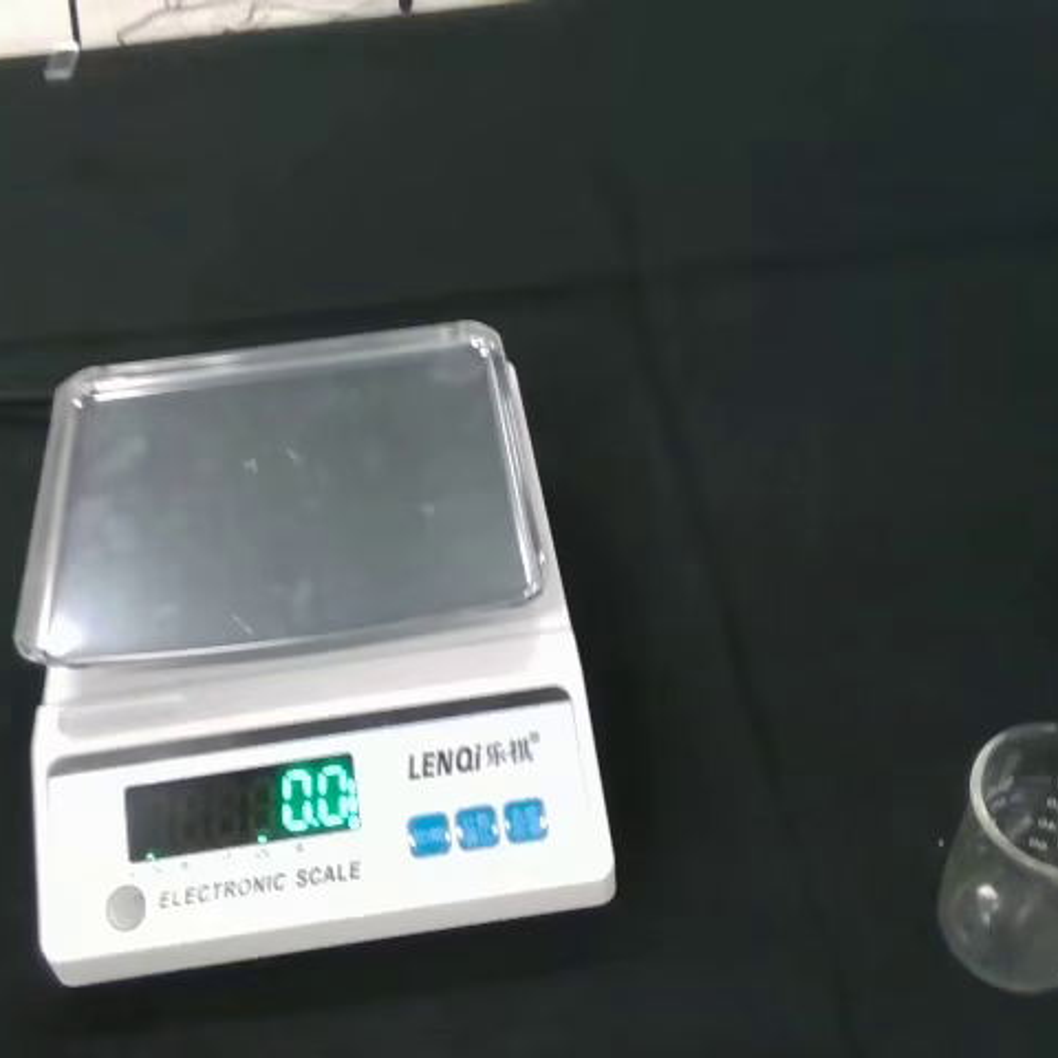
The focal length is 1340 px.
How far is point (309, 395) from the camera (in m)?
0.55
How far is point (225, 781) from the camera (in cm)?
45.2
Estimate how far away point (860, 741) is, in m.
0.49
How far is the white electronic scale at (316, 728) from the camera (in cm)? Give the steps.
Real span ≈ 18.3 cm
Opposite edges: (47, 682), (566, 603)
Span in the image = √((566 - 47)² + (682 - 603)²) = 525 px
Distance from the camera = focal length · real span / span in the image = 1340 · 18.3 / 525 = 46.7 cm
